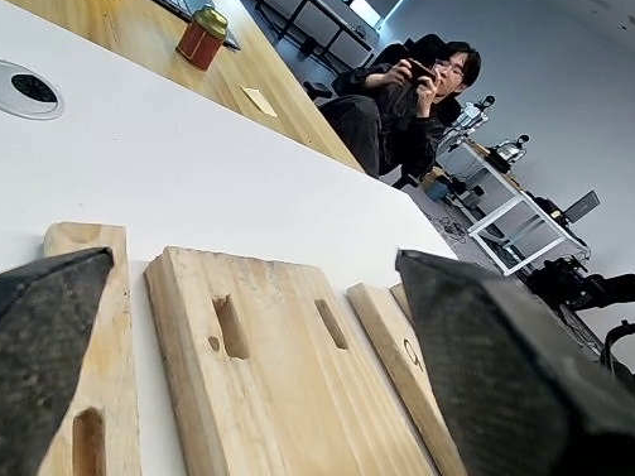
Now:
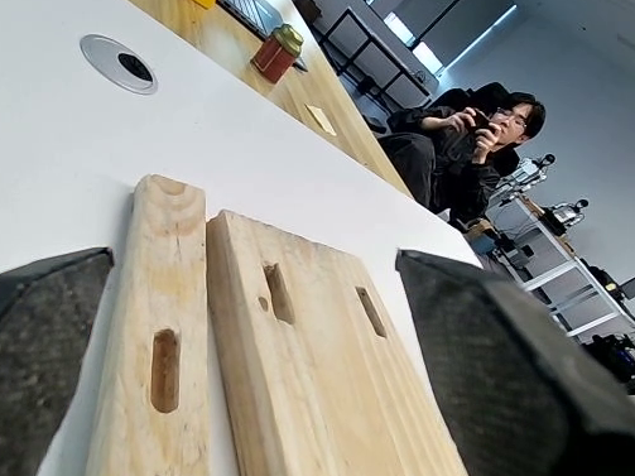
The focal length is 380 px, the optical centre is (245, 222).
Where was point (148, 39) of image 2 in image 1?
[49, 52]
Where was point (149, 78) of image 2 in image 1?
[53, 99]
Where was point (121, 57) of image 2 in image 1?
[16, 79]
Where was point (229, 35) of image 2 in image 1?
[148, 23]
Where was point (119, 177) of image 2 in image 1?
[22, 227]
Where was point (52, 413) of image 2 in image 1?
on the gripper
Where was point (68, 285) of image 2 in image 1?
on the gripper
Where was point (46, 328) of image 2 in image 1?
on the gripper
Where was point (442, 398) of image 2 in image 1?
on the gripper
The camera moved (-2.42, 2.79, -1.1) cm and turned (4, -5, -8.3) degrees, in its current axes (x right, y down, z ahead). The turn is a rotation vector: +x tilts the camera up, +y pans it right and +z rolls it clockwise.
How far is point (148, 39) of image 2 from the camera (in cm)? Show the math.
Same point in image 1: (49, 52)
Lens distortion: small
With the camera's turn undone = (49, 52) rotated by (-4, 5, 8.3) degrees = (117, 66)
Shift in x = 117 − 148 = -31 px
Pixels from centre = 117 − 245 = -128 px
Depth = (focal length × move right − pixels from centre × move ahead) ÷ shift = (380 × (-2.42) − (-128) × (-1.1)) ÷ (-31) = (-919.6 − 140.8) ÷ (-31) = -1060.4 ÷ (-31) = 34.2 cm
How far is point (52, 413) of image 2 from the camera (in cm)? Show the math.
Same point in image 1: it moves with the camera, so can't triangulate
Estimated depth ≈ 7.0 cm
